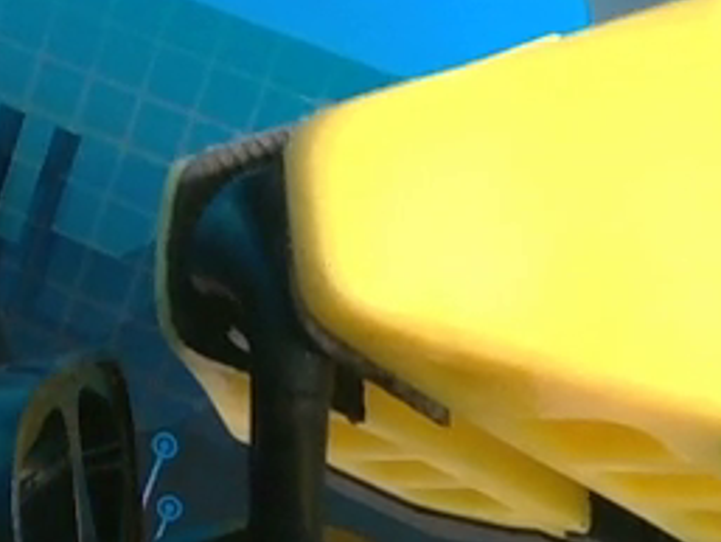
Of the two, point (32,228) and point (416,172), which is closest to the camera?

Point (416,172) is closer to the camera.

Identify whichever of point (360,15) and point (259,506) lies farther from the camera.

It's point (360,15).

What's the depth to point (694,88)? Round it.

It's about 8cm away.

